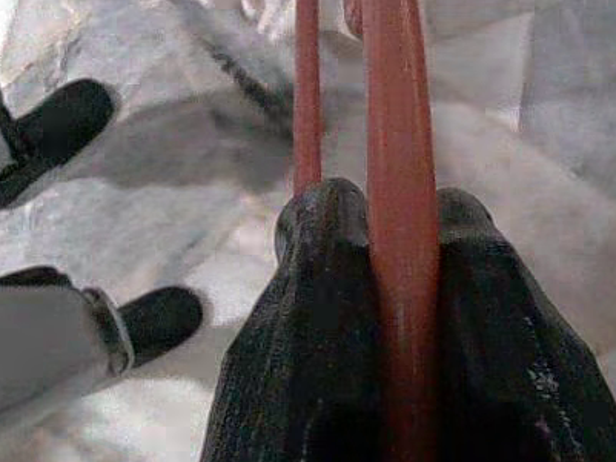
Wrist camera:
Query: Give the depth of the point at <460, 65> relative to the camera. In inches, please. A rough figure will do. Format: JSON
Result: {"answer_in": 30}
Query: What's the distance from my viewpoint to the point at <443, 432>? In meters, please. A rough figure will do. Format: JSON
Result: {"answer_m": 0.06}
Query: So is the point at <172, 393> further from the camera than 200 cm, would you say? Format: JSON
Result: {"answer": false}
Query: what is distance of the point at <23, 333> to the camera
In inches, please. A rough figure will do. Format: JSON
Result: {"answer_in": 12}
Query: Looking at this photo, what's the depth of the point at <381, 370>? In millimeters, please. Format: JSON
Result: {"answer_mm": 66}
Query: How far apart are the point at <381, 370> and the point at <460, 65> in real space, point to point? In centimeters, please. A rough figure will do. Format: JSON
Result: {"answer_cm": 75}
